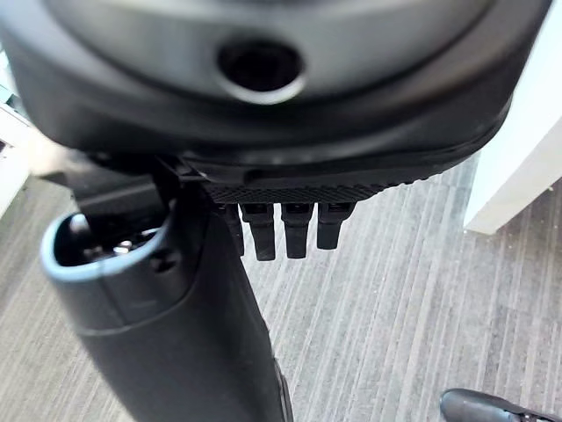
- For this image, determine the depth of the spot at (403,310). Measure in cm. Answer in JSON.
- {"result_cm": 56.4}
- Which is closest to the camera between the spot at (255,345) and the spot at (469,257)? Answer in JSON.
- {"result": "spot at (255,345)"}
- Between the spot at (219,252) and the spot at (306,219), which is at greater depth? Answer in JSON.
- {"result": "spot at (306,219)"}
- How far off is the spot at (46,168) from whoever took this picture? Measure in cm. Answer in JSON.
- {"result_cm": 5.3}
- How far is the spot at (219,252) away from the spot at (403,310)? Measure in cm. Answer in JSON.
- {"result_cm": 59.9}
